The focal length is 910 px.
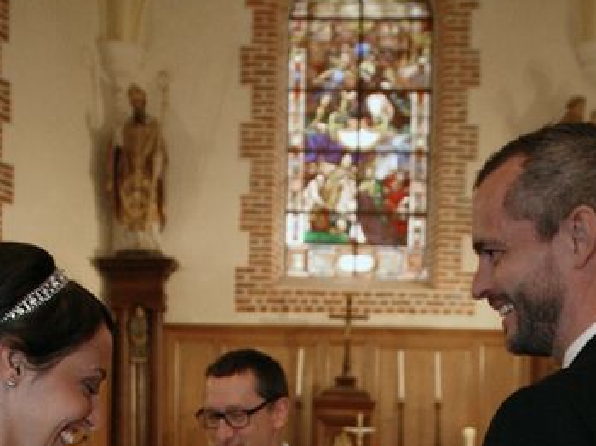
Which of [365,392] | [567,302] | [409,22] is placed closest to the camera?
[567,302]

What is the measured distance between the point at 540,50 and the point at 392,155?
6.66 ft

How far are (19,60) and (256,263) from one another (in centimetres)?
328

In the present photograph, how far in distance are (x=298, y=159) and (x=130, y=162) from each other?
206 centimetres

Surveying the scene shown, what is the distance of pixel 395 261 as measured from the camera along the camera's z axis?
418 inches

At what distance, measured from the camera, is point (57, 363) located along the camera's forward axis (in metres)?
1.68

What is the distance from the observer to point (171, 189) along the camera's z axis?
10346 mm

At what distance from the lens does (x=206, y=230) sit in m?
10.3

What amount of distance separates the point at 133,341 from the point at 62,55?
3157 mm

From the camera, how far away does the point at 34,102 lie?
31.7ft

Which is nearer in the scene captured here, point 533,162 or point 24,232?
point 533,162

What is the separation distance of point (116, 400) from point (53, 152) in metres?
2.72

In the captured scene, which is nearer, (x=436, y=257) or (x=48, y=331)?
(x=48, y=331)

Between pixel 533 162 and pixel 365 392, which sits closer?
pixel 533 162

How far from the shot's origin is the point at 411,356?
33.0 ft

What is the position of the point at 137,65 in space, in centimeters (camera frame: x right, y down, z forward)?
(-180, -175, 1038)

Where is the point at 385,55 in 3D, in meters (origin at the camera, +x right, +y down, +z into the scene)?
(1.04, -1.98, 10.94)

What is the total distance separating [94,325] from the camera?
5.68ft

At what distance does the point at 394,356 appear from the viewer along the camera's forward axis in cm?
1008

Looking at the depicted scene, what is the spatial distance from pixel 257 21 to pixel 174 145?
5.62 feet

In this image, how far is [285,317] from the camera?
33.4ft

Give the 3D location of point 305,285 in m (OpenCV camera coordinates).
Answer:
(0.09, 0.71, 10.34)

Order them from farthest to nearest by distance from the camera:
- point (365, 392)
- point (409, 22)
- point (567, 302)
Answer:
1. point (409, 22)
2. point (365, 392)
3. point (567, 302)
